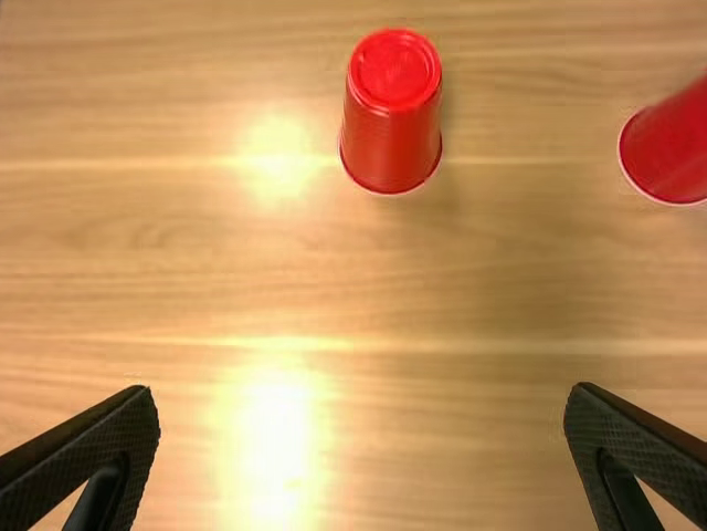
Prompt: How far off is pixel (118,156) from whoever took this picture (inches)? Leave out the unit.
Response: 15.9

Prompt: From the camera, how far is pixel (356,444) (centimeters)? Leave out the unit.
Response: 35.0

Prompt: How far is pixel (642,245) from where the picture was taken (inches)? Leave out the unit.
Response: 14.5

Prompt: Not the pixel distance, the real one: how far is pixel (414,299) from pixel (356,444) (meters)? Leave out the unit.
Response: 0.128

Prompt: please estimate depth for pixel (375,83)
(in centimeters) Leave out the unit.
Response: 28.4

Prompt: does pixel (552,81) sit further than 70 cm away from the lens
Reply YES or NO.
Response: NO

